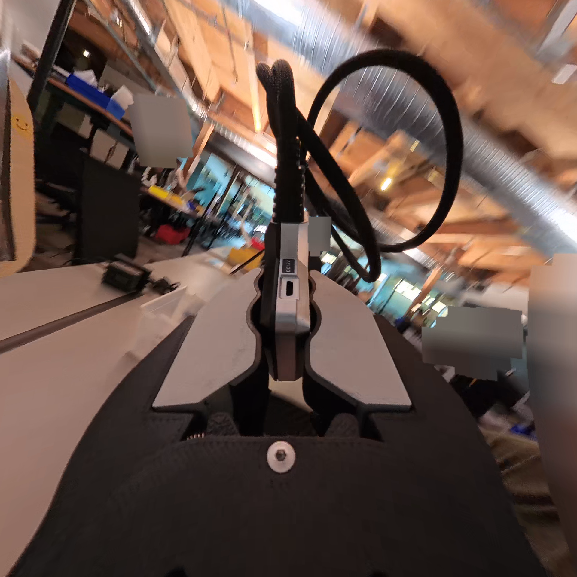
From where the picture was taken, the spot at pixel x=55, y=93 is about 5.8 ft away.
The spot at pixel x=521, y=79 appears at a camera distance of 5.7 ft.
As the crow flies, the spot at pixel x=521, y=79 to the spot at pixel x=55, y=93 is 11.1 ft.
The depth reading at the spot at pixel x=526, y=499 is 1.0 ft.
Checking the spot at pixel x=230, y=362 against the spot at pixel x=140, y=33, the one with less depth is the spot at pixel x=230, y=362.
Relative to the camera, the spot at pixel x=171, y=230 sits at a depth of 14.5 ft.
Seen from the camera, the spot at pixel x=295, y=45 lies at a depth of 6.9 ft.
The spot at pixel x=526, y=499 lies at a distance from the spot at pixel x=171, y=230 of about 16.2 ft.
